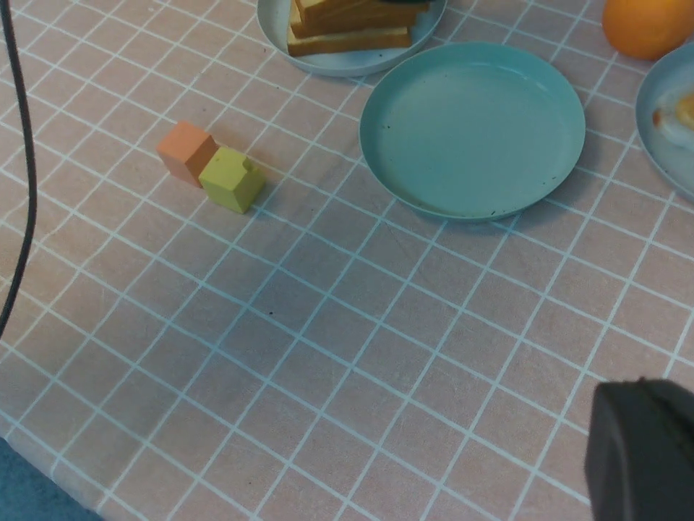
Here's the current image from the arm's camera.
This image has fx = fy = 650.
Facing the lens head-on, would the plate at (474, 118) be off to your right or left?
left
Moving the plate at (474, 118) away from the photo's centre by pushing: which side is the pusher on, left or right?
left
